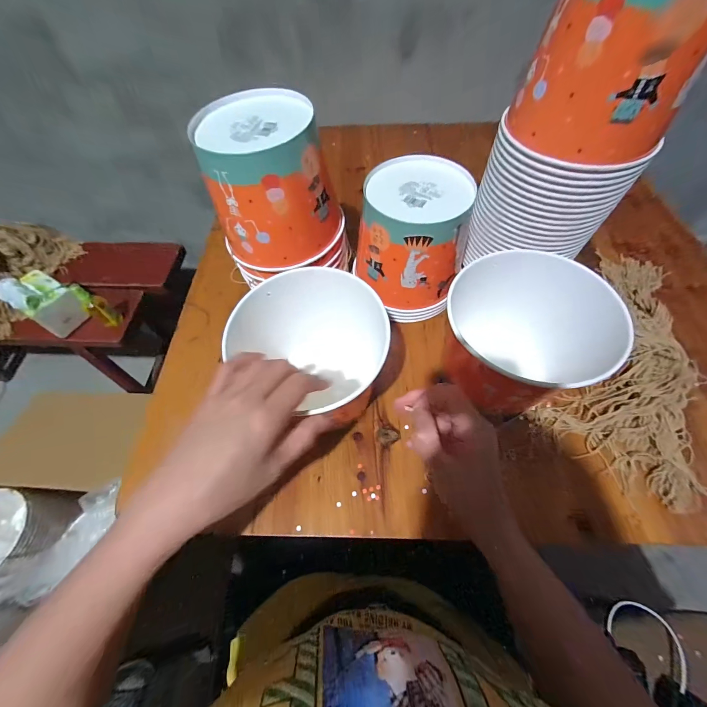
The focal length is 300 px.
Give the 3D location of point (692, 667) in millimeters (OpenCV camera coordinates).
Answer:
(530, 491, 472)

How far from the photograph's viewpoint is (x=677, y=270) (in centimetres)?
47.1

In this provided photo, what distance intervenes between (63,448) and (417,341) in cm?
105.0

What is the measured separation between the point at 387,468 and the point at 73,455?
101.7 cm

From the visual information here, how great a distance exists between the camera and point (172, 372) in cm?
44.6

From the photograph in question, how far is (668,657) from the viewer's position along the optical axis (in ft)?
1.533

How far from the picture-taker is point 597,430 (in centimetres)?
35.8

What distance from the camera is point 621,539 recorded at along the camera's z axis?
311 mm

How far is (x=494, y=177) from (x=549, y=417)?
321 millimetres

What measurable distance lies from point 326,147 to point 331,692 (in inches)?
33.56

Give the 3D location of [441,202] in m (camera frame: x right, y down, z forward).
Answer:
(0.104, -0.177, 0.353)

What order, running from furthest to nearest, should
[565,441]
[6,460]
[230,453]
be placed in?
[6,460] → [565,441] → [230,453]

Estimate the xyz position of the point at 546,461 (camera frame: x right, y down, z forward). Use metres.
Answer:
(0.227, 0.128, 0.355)

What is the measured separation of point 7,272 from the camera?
0.759 m

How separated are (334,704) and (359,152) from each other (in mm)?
840

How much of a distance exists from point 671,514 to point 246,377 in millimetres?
448

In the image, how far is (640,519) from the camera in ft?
1.042

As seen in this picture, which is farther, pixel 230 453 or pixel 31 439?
pixel 31 439

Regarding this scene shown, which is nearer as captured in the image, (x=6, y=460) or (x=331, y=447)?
(x=331, y=447)

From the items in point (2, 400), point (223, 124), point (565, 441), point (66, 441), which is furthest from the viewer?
point (2, 400)

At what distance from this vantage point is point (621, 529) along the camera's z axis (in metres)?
0.316

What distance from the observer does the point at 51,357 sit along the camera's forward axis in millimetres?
1292
